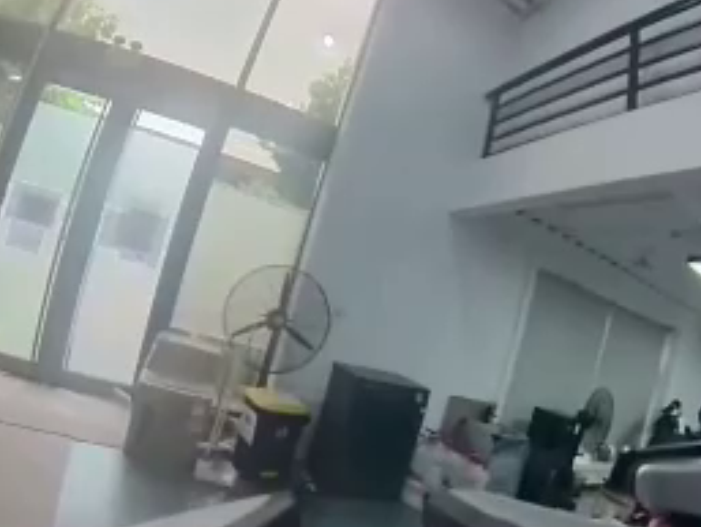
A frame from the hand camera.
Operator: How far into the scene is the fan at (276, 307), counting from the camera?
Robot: 293.0 centimeters
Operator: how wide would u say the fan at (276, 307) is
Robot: 81.2 centimeters
